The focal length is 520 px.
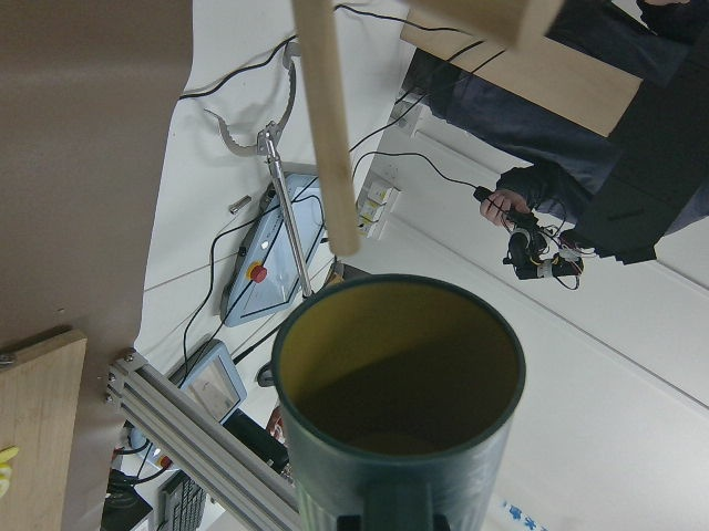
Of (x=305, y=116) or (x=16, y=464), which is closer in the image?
(x=16, y=464)

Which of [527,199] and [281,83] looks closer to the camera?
[281,83]

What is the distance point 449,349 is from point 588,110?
0.778 meters

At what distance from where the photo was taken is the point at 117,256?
0.466 m

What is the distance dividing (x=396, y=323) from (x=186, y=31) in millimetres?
318

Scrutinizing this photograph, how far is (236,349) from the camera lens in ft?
3.432

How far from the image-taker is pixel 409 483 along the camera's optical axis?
0.135m

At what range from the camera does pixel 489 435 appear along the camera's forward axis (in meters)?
0.137

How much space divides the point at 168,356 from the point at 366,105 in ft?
1.864

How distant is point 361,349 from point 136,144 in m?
0.308

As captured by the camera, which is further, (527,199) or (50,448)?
(527,199)

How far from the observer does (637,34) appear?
1.166 m

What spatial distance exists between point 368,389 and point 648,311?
8.002 feet

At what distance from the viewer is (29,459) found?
492 mm

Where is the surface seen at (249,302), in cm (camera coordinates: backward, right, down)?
(-92.6, -18.9, 6.1)

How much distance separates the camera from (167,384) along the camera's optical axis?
0.541 m

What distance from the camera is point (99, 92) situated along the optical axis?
14.18 inches

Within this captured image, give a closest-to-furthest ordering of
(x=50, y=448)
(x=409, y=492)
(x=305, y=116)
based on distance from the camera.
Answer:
1. (x=409, y=492)
2. (x=50, y=448)
3. (x=305, y=116)

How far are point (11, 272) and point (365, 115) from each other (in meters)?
0.724

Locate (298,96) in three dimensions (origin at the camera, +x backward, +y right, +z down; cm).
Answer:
(-75.8, -8.3, -25.3)

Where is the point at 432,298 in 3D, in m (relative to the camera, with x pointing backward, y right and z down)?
(-0.187, 0.028, 0.011)

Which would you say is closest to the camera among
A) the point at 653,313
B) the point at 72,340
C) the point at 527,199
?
the point at 72,340

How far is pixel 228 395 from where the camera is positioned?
1.084 meters
